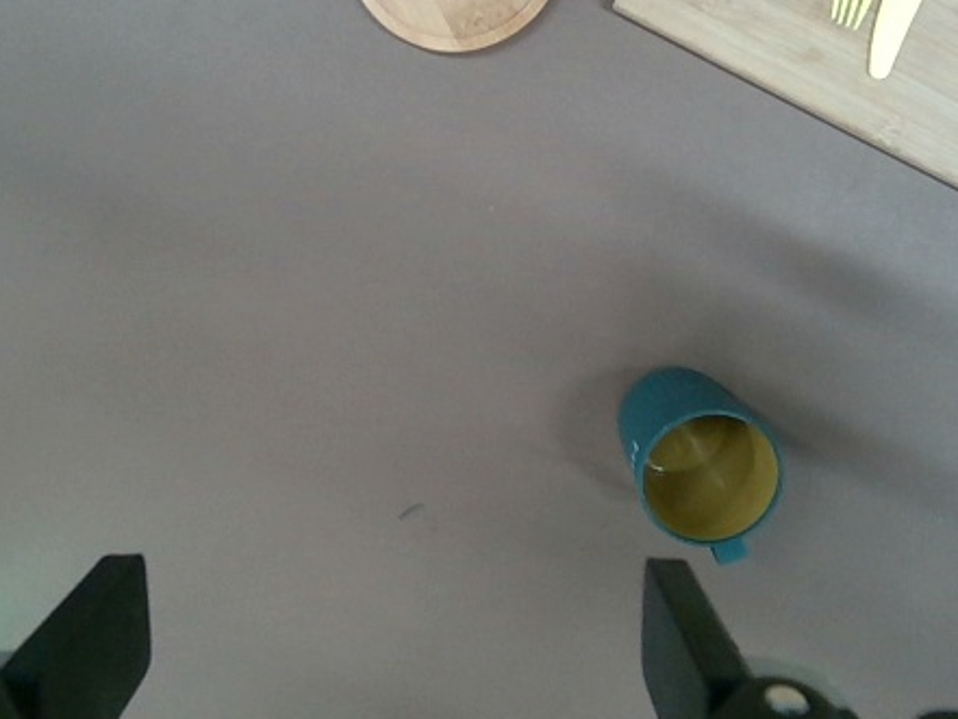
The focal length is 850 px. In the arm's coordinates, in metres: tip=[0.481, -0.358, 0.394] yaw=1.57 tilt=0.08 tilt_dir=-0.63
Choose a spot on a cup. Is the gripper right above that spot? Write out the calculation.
Cup: at (700, 465)
Going straight down, the gripper lands at: (460, 288)
Offset right in the image ≈ 0.151 m
Offset up in the image ≈ -0.110 m
Image right, in the arm's axes = (cos(yaw), sin(yaw)) = (cos(1.57), sin(1.57)) = (0.001, 1.000)
Image up, in the arm's axes = (-sin(yaw), cos(yaw)) = (-1.000, 0.001)
Move = offset right * image right + offset up * image up = 0.151 * (0.001, 1.000) + (-0.110) * (-1.000, 0.001) = (0.110, 0.151) m
Target = tip + move = (0.481, -0.358) + (0.110, 0.151) = (0.591, -0.207) m
Distance to move = sqrt(0.110^2 + 0.151^2) = 0.187 m
Lined up (within 0.02 m)? 0.187 >= 0.02, so no
